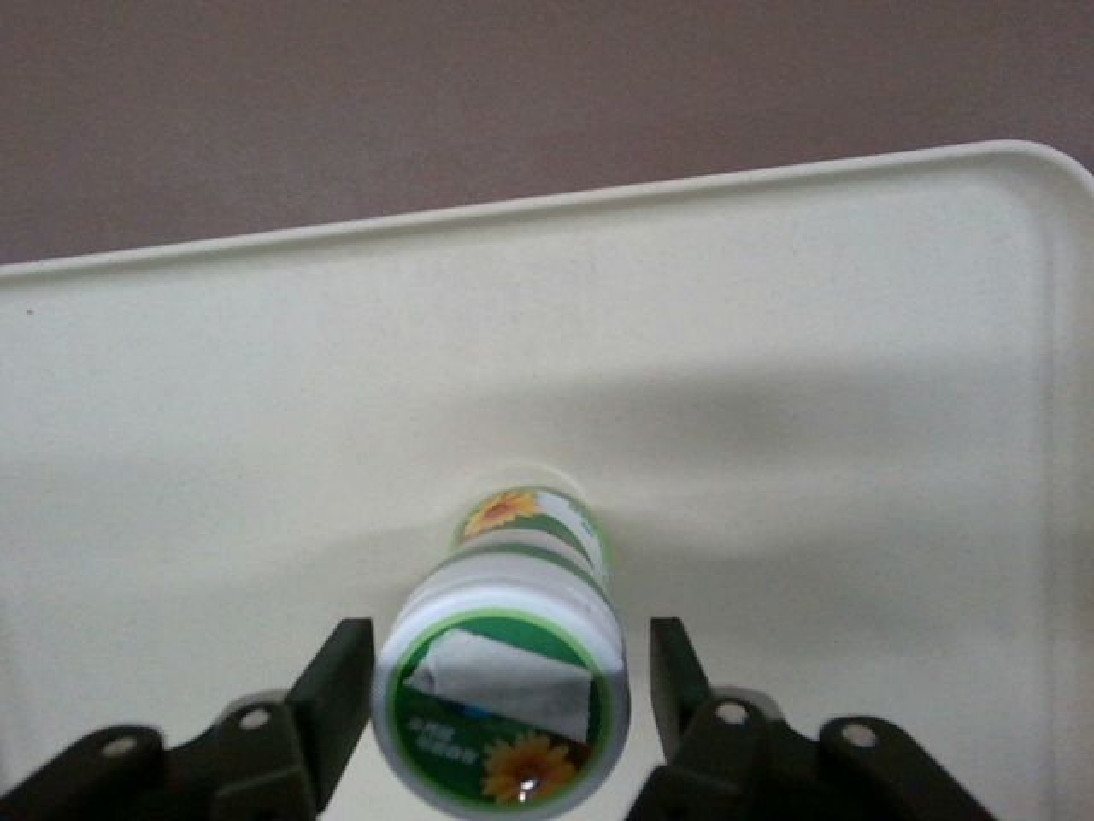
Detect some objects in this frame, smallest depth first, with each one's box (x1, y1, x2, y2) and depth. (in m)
- white green plastic bottle: [371, 487, 629, 821]; 0.132 m
- white plastic tray: [0, 142, 1094, 821]; 0.206 m

